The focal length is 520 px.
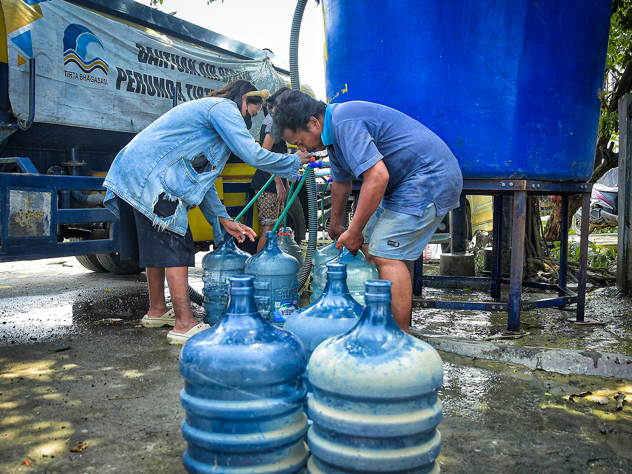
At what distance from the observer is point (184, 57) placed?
5.48m

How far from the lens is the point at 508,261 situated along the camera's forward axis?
18.8 feet

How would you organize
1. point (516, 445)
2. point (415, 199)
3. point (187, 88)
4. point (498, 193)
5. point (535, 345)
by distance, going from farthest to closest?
point (187, 88) > point (498, 193) > point (535, 345) > point (415, 199) > point (516, 445)

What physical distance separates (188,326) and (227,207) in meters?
2.17

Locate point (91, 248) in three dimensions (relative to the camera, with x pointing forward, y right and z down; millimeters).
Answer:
(3960, -1709, 91)

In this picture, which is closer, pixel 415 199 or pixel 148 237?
pixel 415 199

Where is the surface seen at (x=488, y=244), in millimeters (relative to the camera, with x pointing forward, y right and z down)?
(8236, 2758, 128)

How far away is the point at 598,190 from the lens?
604 inches

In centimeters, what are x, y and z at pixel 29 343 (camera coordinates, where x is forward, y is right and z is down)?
(345, -190, 71)

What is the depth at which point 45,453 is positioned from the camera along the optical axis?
1942mm

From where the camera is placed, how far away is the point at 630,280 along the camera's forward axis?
4.93 m

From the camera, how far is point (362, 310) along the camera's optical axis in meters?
1.89

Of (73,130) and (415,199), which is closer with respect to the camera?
(415,199)

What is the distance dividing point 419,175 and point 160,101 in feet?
11.3

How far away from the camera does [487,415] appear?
227 cm

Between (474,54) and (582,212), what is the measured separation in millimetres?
1461

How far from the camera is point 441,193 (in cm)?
272

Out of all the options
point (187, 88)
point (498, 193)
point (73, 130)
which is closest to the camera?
point (498, 193)

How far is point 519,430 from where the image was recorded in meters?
2.12

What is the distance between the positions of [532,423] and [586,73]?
2.53m

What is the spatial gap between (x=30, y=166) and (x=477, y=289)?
170 inches

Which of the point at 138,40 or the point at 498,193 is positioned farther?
the point at 138,40

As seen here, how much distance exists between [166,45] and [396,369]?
4.88m
